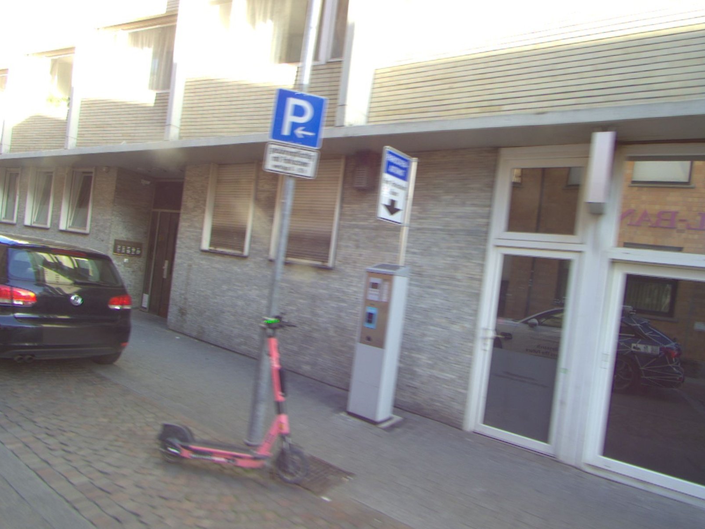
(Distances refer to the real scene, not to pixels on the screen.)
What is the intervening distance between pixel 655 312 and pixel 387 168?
2.89 metres

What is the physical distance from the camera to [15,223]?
1193cm

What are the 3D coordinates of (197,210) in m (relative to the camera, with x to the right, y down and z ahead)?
(-2.83, -0.94, 7.98)

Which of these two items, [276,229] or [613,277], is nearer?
[613,277]

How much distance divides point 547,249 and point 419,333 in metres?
1.68

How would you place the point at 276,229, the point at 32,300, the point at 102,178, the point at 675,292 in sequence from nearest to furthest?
the point at 675,292 → the point at 32,300 → the point at 276,229 → the point at 102,178

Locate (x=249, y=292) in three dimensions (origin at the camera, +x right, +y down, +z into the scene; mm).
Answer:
(-1664, 442, 7013)

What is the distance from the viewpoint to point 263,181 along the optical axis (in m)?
7.05

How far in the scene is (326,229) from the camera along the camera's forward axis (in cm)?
630

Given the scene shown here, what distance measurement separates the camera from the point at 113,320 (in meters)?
5.22

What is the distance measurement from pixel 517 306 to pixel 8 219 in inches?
558

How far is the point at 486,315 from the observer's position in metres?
4.78

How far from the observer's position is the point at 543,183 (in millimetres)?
4620

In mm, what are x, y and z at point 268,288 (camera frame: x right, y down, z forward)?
(-1303, 367, 6764)

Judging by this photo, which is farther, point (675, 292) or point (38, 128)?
point (38, 128)

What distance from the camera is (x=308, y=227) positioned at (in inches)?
257

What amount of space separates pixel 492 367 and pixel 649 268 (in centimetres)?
175

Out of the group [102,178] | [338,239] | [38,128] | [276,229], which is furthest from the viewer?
[38,128]

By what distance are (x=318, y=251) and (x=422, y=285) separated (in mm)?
1798

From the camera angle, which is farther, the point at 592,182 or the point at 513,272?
the point at 513,272

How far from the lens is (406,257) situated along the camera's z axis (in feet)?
17.4

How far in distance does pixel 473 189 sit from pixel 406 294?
4.47 feet

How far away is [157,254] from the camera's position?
33.1ft
